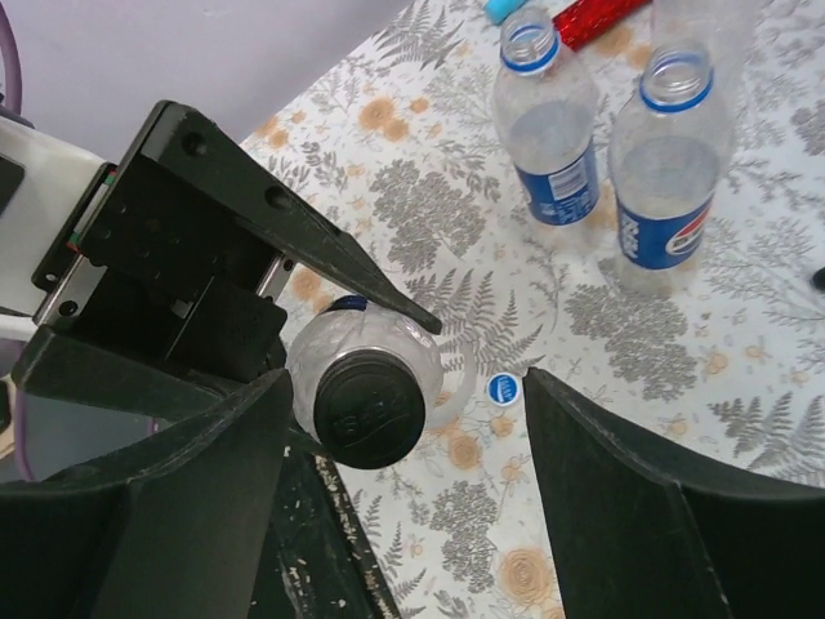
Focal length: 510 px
Operator: Judging by the image, how wide do you think the black cap located at (370, 412) is?
Robot: About 0.031 m
Operator: Tell me the distance from the viewpoint to the black cap located at (370, 412).
Robot: About 0.145 m
Operator: depth of the blue bottle cap located at (503, 390)
Robot: About 0.425 m
